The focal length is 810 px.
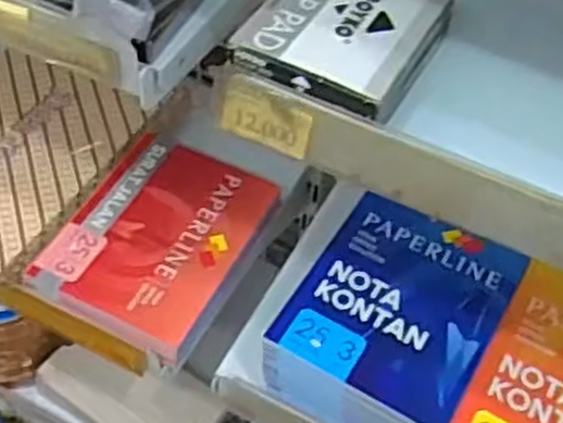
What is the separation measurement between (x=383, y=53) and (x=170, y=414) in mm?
650

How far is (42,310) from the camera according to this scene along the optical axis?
0.73 metres

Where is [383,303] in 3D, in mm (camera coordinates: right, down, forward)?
(86, 78, 691)

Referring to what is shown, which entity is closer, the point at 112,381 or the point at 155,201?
the point at 155,201

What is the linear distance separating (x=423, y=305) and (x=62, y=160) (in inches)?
15.29

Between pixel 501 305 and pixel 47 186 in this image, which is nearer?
pixel 501 305

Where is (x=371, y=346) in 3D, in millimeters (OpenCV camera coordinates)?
(73, 110, 666)

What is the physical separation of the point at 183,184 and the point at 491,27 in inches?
13.50

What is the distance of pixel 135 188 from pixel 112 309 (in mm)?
143

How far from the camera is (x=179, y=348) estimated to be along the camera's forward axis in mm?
707

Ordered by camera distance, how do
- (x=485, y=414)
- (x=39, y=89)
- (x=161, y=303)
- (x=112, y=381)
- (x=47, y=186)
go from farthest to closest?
(x=112, y=381)
(x=39, y=89)
(x=47, y=186)
(x=161, y=303)
(x=485, y=414)

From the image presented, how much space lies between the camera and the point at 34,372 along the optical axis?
99.2 centimetres

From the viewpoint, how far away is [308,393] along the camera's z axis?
676 mm

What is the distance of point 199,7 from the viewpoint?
1.632 feet

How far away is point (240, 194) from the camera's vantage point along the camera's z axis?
807mm

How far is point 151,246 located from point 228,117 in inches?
13.04

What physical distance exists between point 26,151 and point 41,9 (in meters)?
0.39

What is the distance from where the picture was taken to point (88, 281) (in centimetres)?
73.0

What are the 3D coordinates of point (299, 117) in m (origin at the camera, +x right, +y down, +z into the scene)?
(0.009, -0.050, 0.430)

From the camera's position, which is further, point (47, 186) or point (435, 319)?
point (47, 186)

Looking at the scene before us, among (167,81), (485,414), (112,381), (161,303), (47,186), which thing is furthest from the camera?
(112,381)

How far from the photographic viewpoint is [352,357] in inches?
25.92

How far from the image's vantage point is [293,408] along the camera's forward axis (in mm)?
696
